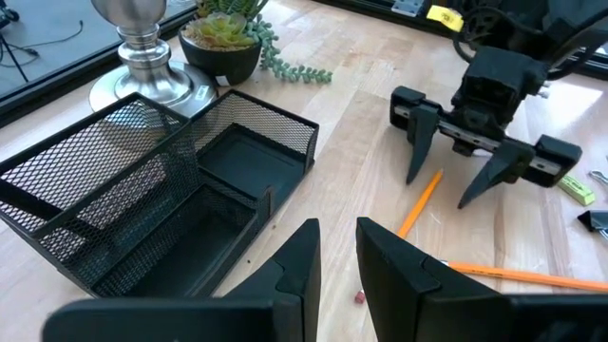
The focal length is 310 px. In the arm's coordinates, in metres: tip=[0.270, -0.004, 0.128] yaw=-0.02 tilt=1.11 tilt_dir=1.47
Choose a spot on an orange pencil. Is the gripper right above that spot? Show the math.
Orange pencil: at (566, 281)
Where the gripper would land: (290, 339)
Error right in the picture ≈ 0.234 m
Error up in the picture ≈ 0.052 m
Picture right, in the arm's axes = (cos(yaw), sin(yaw)) = (cos(-0.02), sin(-0.02)) = (1.000, -0.020)
Picture up, in the arm's axes = (-sin(yaw), cos(yaw)) = (0.020, 1.000)
Move = error right * picture right + error up * picture up = 0.234 * (1.000, -0.020) + 0.052 * (0.020, 1.000) = (0.235, 0.047) m
Goal = tip + move = (0.270, -0.004) + (0.235, 0.047) = (0.505, 0.043) m
Distance to move = sqrt(0.235^2 + 0.047^2) = 0.240 m
Lined up (within 0.02 m)? 0.240 >= 0.02, so no
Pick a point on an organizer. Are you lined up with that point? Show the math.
Organizer: at (129, 203)
Where the gripper would land: (290, 339)
Error right in the picture ≈ -0.111 m
Error up in the picture ≈ 0.057 m
Picture right, in the arm's axes = (cos(yaw), sin(yaw)) = (cos(-0.02), sin(-0.02)) = (1.000, -0.020)
Picture up, in the arm's axes = (-sin(yaw), cos(yaw)) = (0.020, 1.000)
Move = error right * picture right + error up * picture up = -0.111 * (1.000, -0.020) + 0.057 * (0.020, 1.000) = (-0.110, 0.059) m
Goal = tip + move = (0.270, -0.004) + (-0.110, 0.059) = (0.160, 0.055) m
Distance to move = sqrt((-0.110)^2 + 0.059^2) = 0.125 m
Lined up (within 0.02 m)? 0.125 >= 0.02, so no
